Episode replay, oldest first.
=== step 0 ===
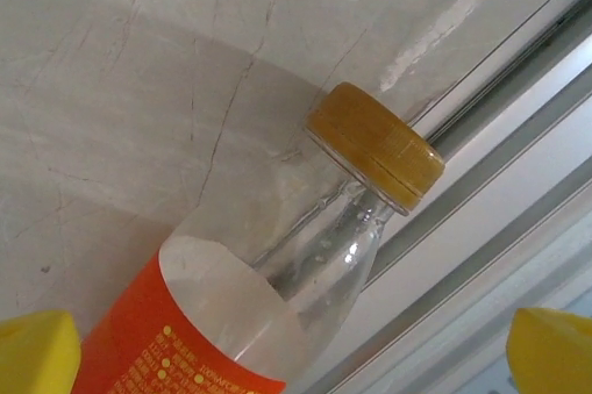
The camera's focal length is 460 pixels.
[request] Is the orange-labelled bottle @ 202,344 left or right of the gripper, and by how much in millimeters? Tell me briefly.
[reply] Estimate: 23 mm to the left.
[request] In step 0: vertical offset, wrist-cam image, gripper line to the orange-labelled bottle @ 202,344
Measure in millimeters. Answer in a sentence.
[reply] Offset is 20 mm down.
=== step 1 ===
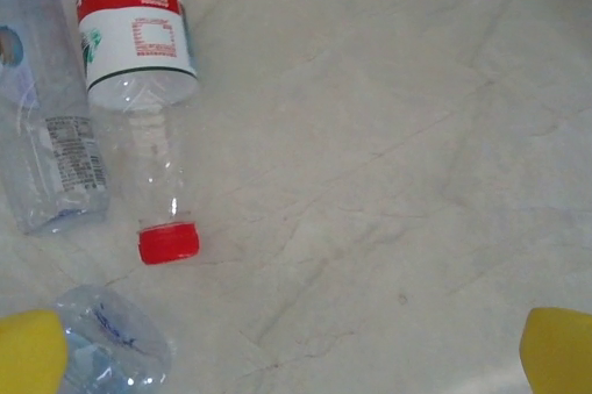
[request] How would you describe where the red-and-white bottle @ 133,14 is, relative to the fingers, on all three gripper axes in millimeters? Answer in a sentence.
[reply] Shift 84 mm to the left, 36 mm up and 187 mm forward.
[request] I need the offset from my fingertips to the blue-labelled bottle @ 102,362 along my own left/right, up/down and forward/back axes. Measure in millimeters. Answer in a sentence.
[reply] Head 89 mm to the left, 109 mm down and 85 mm forward.
